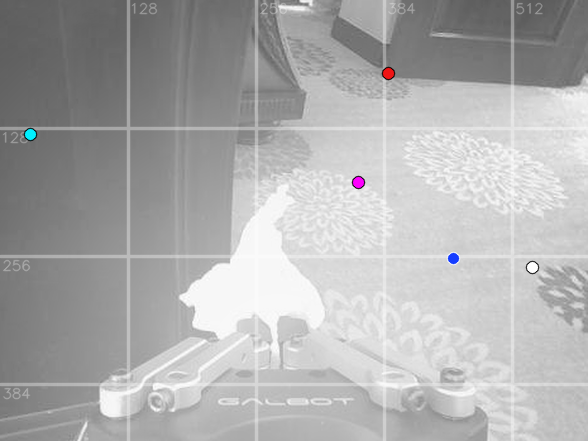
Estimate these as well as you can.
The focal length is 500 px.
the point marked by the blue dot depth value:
107 cm
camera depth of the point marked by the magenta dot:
126 cm
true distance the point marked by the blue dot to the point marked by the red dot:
109 cm
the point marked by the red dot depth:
195 cm
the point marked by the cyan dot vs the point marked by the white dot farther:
the point marked by the white dot
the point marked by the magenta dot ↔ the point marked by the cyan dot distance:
92 cm
